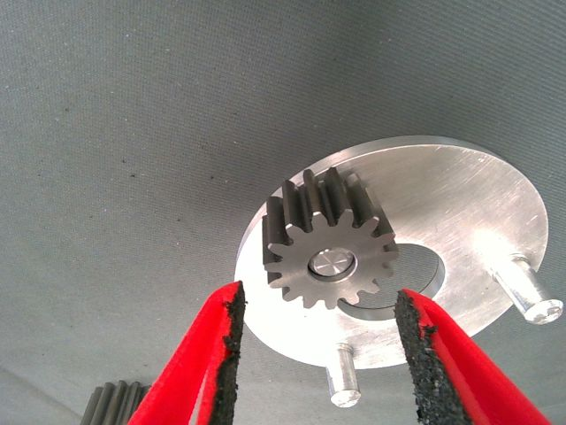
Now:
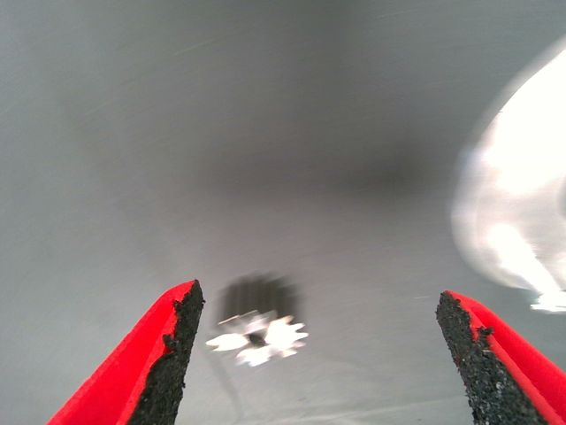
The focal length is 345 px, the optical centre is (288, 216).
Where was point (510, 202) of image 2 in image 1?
[294, 313]
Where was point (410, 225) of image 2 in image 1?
hidden
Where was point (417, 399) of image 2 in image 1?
out of view
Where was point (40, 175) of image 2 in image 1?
out of view
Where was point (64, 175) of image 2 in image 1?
out of view
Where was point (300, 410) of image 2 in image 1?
out of view
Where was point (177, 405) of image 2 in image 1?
on the gripper
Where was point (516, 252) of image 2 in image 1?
[329, 344]
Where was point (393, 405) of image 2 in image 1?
out of view
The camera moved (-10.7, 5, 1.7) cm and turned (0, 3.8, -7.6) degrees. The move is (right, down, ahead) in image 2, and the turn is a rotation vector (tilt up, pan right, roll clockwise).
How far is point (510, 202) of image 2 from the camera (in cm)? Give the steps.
Same point in image 1: (294, 313)
Lens distortion: small
Corrected for the turn = (294, 313) rotated by (0, -3.8, 7.6) degrees = (258, 312)
Disparity in x = 258 - 510 = -252 px
Pixels from centre = 258 - 288 = -30 px
Depth = (focal length * move right - pixels from centre * move ahead) / disparity = (345 * (-10.7) - (-30) * 1.7) / (-252) = (-3691.5 - (-51)) / (-252) = -3640.5 / (-252) = 14.4 cm
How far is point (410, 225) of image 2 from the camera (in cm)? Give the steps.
Same point in image 1: hidden, so can't triangulate
Depth ~ 15.4 cm
